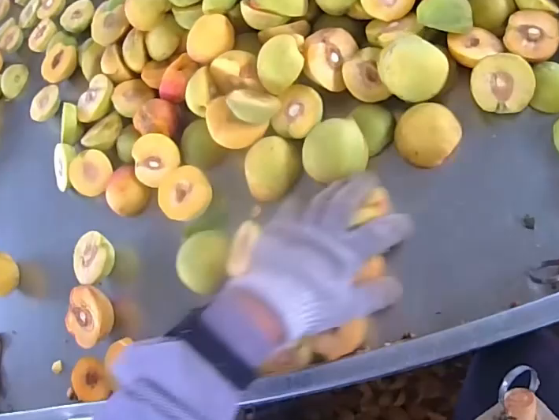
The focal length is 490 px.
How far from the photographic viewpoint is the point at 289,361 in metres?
0.42

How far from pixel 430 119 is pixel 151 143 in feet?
1.02

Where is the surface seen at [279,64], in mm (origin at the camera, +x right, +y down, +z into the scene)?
(-3, -144, 470)

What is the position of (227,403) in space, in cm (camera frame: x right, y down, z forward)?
(-4.2, 13.6, 32.4)

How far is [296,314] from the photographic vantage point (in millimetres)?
351

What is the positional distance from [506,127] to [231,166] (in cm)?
30.3

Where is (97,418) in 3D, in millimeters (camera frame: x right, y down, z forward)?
(-130, 139, 292)

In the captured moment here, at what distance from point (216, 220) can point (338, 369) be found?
0.22m

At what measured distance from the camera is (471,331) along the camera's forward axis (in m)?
0.35

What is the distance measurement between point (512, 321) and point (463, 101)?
23.6 centimetres

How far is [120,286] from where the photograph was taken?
57.6 cm

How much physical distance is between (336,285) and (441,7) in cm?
29.1

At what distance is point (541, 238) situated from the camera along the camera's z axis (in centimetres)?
39.7

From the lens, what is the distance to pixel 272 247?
1.280 ft

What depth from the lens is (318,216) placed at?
419 mm

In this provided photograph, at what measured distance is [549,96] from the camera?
41.1cm

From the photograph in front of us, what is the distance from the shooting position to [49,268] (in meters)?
0.63
